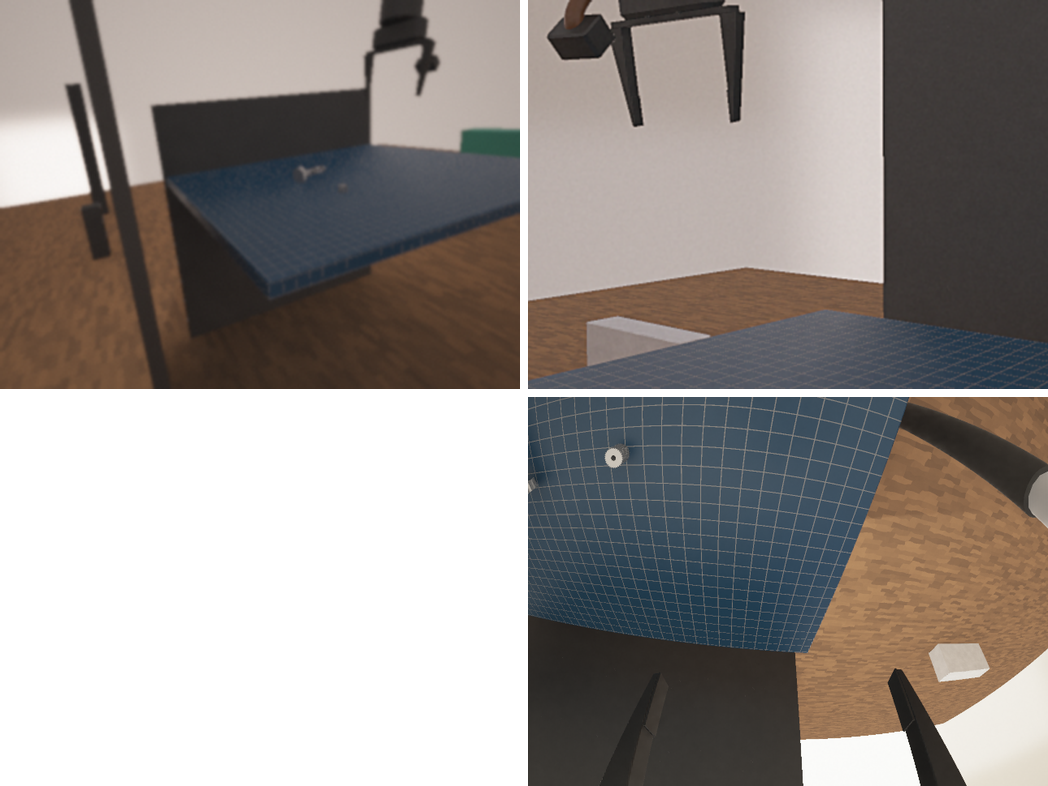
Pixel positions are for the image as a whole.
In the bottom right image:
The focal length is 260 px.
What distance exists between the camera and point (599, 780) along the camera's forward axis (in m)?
0.35

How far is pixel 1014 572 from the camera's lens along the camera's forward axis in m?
1.39

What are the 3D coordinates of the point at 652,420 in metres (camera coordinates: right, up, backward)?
(-0.138, 0.175, -0.207)

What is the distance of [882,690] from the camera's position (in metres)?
2.60

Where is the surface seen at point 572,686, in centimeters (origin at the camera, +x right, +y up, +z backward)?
(-53.5, -23.8, -47.6)

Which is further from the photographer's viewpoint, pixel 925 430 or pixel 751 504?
pixel 925 430

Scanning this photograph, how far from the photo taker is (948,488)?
3.299 feet

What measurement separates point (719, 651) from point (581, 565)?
40.5cm

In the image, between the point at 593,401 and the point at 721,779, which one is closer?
the point at 593,401

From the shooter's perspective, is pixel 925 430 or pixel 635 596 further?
pixel 925 430

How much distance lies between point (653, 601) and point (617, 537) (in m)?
0.13

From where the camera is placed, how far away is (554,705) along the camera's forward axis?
1.398ft

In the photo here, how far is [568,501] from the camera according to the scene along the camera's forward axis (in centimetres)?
25.4

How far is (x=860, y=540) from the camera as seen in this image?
1220 mm

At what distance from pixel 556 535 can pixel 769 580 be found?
343 mm

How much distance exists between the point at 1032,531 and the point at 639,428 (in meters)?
1.97

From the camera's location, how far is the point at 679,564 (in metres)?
0.35

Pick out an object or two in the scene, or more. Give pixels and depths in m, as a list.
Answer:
- gear (616, 455): 0.212 m
